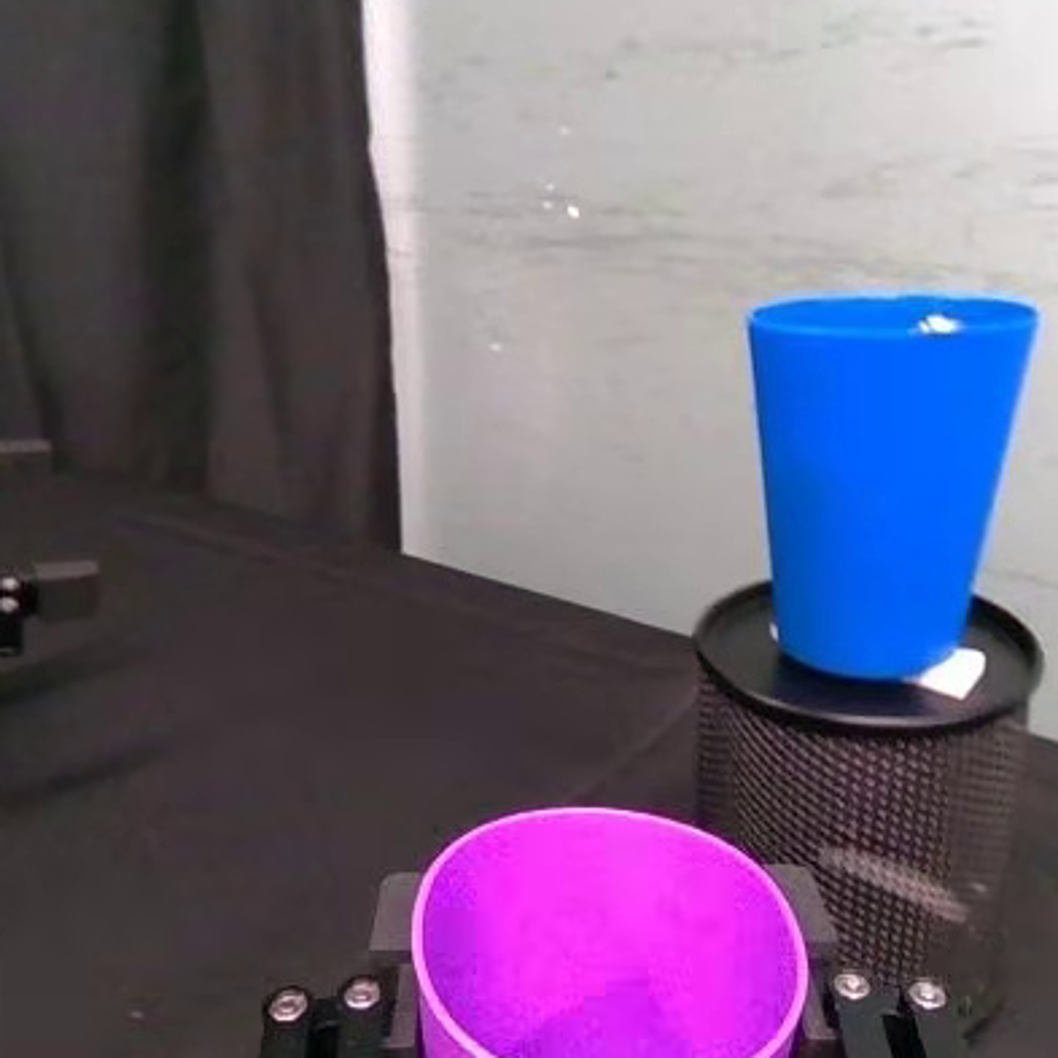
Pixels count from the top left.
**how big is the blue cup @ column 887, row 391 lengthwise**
9.5 cm

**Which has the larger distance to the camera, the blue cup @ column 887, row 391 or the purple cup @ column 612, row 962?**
the blue cup

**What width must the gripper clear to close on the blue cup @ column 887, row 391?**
5.0 cm

